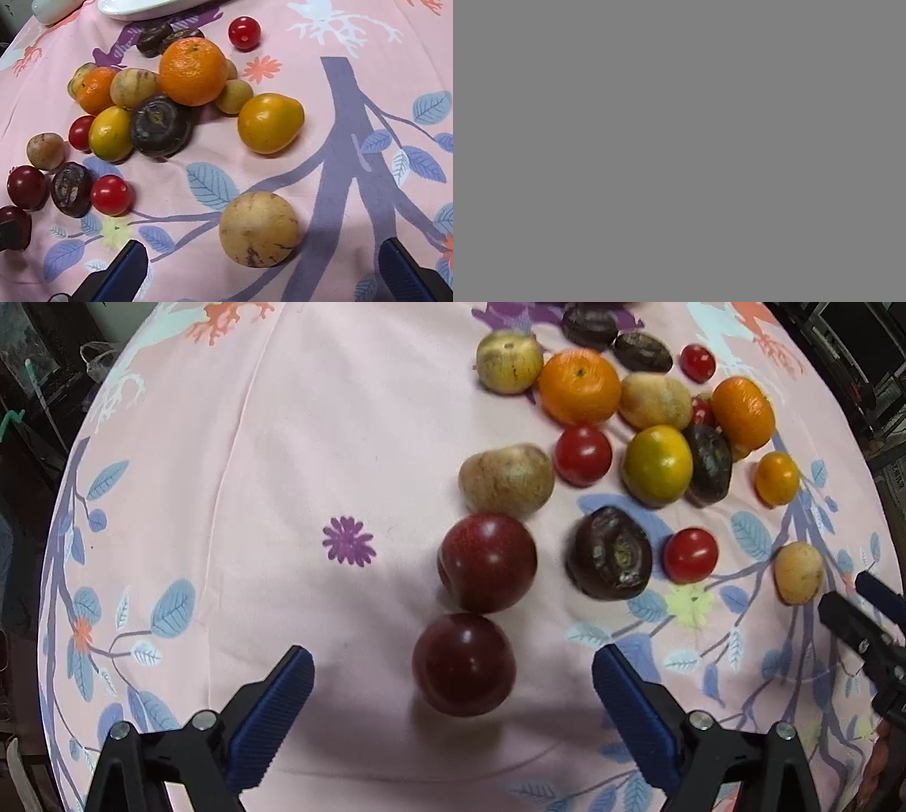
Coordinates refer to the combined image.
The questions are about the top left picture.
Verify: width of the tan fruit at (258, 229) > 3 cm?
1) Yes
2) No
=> 1
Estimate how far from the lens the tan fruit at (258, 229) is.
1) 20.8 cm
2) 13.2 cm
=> 2
